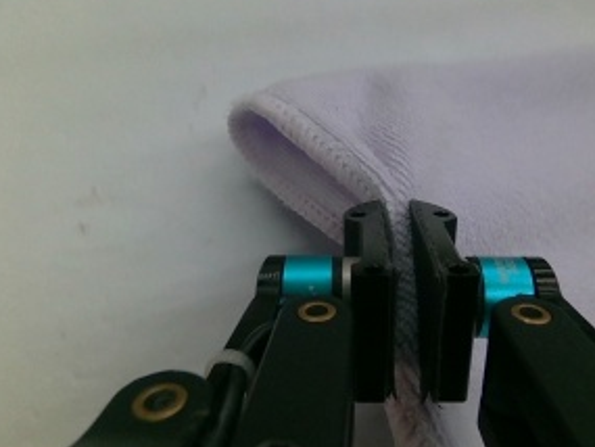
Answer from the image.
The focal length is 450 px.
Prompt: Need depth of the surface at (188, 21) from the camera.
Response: Approx. 18 cm.

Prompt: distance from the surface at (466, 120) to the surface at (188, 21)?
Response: Approx. 12 cm.

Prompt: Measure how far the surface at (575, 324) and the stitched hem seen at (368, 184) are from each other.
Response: Approx. 6 cm.

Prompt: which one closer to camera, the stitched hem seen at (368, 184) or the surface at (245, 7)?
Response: The stitched hem seen at (368, 184).

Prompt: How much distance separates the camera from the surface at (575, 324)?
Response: Approx. 6 cm.

